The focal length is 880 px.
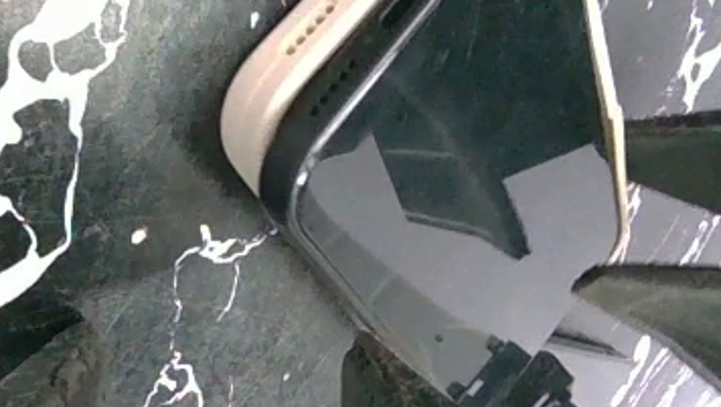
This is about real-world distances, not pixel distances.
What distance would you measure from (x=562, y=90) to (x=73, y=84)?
0.345 ft

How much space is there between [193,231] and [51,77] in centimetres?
4.4

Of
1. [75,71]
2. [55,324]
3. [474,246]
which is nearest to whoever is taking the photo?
[75,71]

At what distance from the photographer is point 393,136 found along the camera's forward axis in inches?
5.88

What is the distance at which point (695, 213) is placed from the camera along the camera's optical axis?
1.194 ft

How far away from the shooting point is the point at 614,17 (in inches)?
8.80

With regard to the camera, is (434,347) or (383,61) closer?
(383,61)

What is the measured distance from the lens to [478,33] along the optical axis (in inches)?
5.99

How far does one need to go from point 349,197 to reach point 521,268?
83 millimetres

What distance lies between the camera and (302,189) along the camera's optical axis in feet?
0.450

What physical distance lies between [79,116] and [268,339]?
0.080 meters

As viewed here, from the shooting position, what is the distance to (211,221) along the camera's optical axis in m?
0.152

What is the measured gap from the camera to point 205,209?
14.9cm

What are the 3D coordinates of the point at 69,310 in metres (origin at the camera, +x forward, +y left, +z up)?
(0.137, 0.047, -0.017)

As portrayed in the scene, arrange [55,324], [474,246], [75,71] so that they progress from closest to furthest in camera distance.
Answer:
1. [75,71]
2. [55,324]
3. [474,246]

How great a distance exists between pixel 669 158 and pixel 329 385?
104 mm

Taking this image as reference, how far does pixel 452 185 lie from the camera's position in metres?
0.175

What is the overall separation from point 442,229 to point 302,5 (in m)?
0.062

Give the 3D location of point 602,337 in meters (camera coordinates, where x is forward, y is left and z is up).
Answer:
(0.360, -0.093, -0.053)

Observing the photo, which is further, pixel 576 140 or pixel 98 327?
pixel 576 140

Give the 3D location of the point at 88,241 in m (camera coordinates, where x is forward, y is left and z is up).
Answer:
(0.132, 0.043, -0.006)

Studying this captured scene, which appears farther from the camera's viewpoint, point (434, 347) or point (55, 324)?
point (434, 347)

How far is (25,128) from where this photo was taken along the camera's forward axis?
11.4cm
